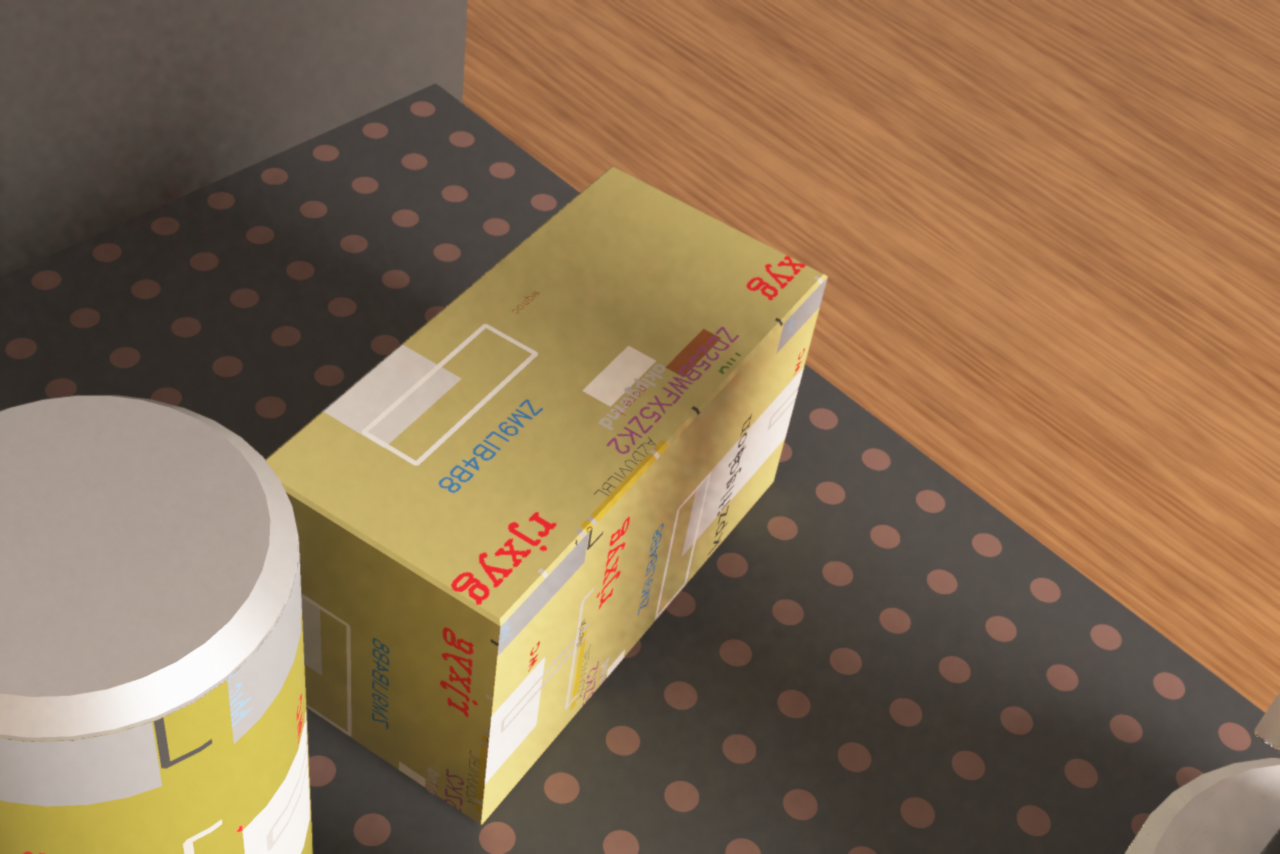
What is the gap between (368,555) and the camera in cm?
32.6

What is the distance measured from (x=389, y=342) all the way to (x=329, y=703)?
123 millimetres

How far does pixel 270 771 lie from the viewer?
0.277m

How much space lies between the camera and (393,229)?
49.5 centimetres

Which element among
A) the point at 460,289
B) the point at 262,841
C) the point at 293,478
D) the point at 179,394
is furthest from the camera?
the point at 460,289

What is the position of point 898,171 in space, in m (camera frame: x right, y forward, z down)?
(0.264, 1.736, -0.261)

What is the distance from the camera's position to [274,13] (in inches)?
18.79

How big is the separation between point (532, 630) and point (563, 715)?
0.179 feet

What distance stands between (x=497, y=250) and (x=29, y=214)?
0.421 ft

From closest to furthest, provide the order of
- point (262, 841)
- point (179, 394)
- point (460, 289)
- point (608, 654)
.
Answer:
point (262, 841)
point (608, 654)
point (179, 394)
point (460, 289)

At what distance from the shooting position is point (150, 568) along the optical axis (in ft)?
0.829

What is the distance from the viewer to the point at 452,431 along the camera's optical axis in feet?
1.129

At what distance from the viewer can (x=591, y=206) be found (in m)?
0.398

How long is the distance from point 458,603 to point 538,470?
1.41 inches

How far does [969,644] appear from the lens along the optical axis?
0.416 meters

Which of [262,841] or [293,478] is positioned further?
[293,478]

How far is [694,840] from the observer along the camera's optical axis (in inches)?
14.57

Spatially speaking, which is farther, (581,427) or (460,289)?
(460,289)

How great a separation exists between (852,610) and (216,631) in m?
0.207

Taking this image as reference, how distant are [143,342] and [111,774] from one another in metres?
0.226

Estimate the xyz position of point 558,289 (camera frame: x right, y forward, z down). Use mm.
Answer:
(-18, 377, -30)

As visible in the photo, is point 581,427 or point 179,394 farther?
point 179,394

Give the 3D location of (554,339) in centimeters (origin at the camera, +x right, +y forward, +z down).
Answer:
(-1.8, 36.6, -1.9)
